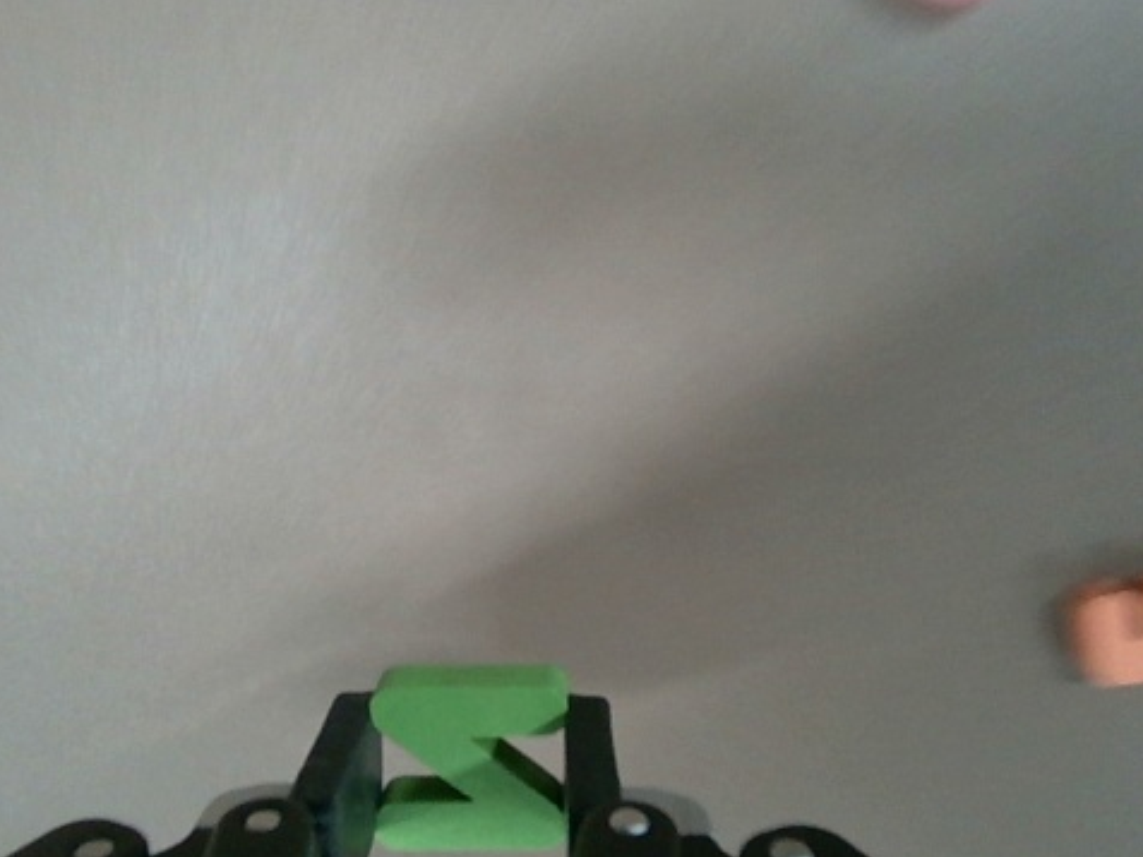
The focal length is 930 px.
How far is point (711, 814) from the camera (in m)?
0.204
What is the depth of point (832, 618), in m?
0.193
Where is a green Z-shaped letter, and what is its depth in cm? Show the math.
Position in the image: (488, 798)
Opposite edges: (470, 668), (470, 848)
Apparent size = 848 - 668 = 180 px
True size ~ 3.1 cm
Depth = focal length * true size / apparent size = 930 * 3.1 / 180 = 16.0 cm
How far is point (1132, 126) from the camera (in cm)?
17.0
